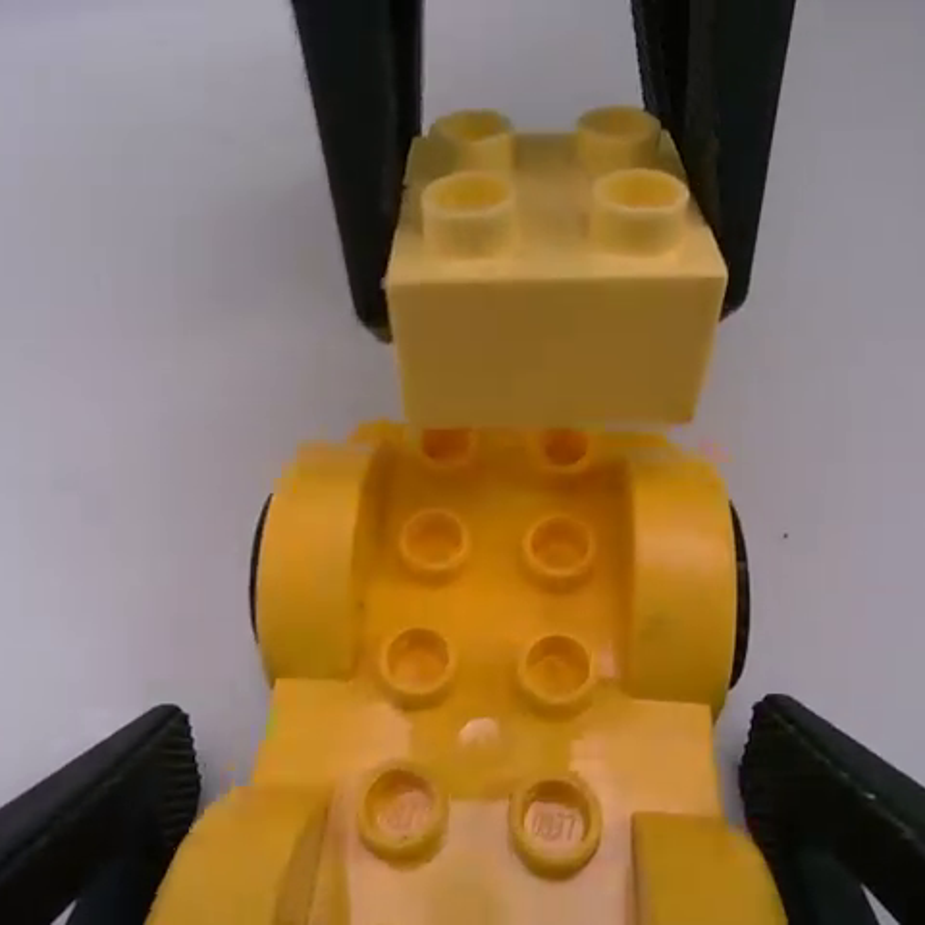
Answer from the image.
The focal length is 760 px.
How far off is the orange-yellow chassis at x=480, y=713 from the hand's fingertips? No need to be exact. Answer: About 0.01m from the orange-yellow chassis at x=480, y=713.
